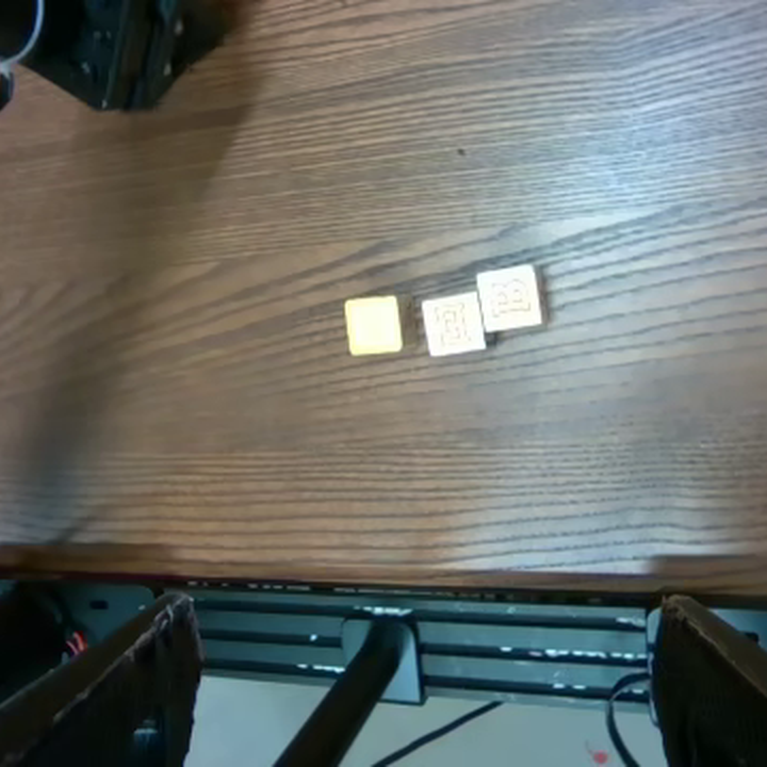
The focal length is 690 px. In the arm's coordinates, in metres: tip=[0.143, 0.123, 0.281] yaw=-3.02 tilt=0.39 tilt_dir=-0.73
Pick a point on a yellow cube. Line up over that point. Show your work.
Yellow cube: pixel (373, 312)
Going straight down, the gripper lands at: (567, 373)
Gap right in the picture ~ -0.102 m
Gap up in the picture ~ 0.033 m
Picture right, in the arm's axes = (cos(yaw), sin(yaw)) = (cos(-3.02), sin(-3.02)) = (-0.993, -0.121)
Picture up, in the arm's axes = (-sin(yaw), cos(yaw)) = (0.121, -0.993)
Move = gap right * picture right + gap up * picture up = -0.102 * (-0.993, -0.121) + 0.033 * (0.121, -0.993) = (0.105, -0.020) m
Target = tip + move = (0.143, 0.123) + (0.105, -0.020) = (0.248, 0.103) m
Length of the move = sqrt(0.105**2 + (-0.020)**2) = 0.107 m
Lined up before the move (within 0.02 m)? 0.107 >= 0.02, so no
